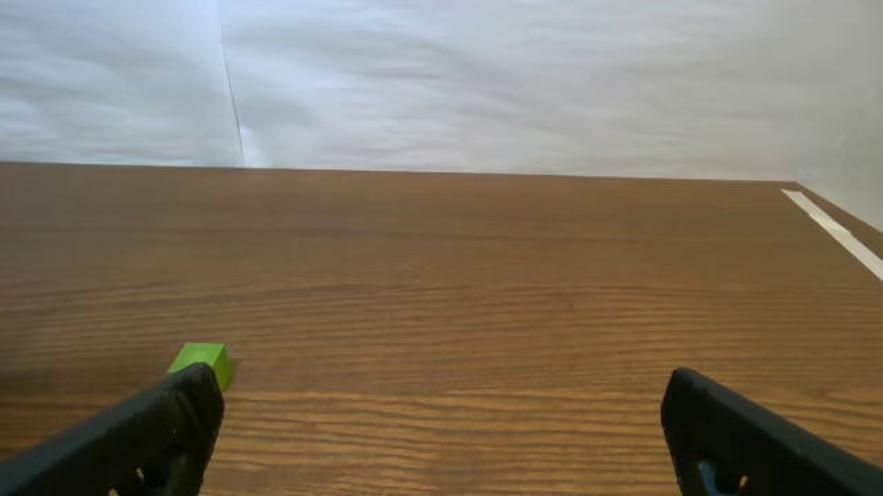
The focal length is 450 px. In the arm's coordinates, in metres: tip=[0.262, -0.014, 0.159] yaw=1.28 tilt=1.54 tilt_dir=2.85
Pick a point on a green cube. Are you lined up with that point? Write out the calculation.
Green cube: pixel (197, 352)
Spot straight below the gripper: below the picture
Error right in the picture ≈ -0.161 m
Error up in the picture ≈ 0.154 m
Picture right, in the arm's axes = (cos(yaw), sin(yaw)) = (cos(1.28), sin(1.28)) = (0.287, 0.958)
Picture up, in the arm's axes = (-sin(yaw), cos(yaw)) = (-0.958, 0.287)
Move = error right · picture right + error up · picture up = -0.161 · (0.287, 0.958) + 0.154 · (-0.958, 0.287) = (-0.194, -0.110) m
Goal = tip + move = (0.262, -0.014) + (-0.194, -0.110) = (0.068, -0.124) m
Length of the move = √((-0.194)² + (-0.110)²) = 0.223 m
Lined up (within 0.02 m)? 0.223 ≥ 0.02, so no
